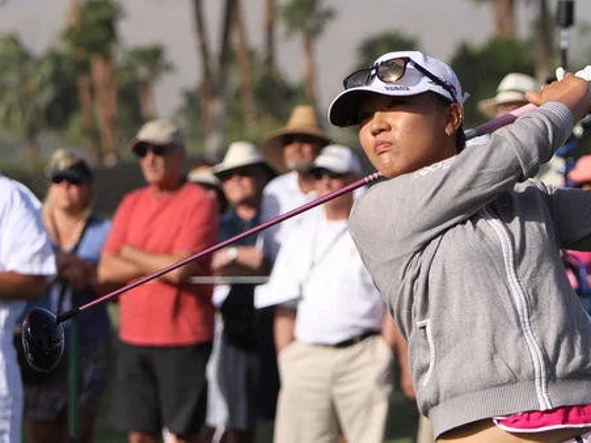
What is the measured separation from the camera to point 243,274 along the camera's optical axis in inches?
581

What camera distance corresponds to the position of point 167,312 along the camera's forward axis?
1352 centimetres

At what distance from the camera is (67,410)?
14532 mm

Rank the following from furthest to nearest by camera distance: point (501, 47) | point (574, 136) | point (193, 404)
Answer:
1. point (501, 47)
2. point (193, 404)
3. point (574, 136)

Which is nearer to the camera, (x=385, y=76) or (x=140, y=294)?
(x=385, y=76)

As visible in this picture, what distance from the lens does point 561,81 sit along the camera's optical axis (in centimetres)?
661

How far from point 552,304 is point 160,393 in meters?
7.68

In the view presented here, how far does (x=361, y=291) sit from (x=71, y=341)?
2514 millimetres

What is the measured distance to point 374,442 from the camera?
1244 cm

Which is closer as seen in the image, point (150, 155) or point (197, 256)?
point (197, 256)

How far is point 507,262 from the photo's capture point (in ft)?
19.8

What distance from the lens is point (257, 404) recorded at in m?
15.2

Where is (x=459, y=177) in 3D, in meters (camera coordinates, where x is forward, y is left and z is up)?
(6.03, -0.40, 0.11)

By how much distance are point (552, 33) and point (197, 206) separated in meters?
52.3

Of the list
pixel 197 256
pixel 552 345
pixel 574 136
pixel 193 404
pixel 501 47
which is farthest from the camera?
pixel 501 47

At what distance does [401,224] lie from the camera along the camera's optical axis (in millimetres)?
6204

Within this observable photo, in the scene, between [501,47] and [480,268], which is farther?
[501,47]

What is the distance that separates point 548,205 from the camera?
652 centimetres

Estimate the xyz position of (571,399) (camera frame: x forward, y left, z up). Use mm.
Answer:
(6020, -667, -429)

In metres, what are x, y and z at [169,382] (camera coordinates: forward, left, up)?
(13.47, 0.68, -0.87)

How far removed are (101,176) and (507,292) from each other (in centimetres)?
7409

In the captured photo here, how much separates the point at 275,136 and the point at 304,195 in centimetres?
251

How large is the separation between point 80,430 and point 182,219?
1.74 meters
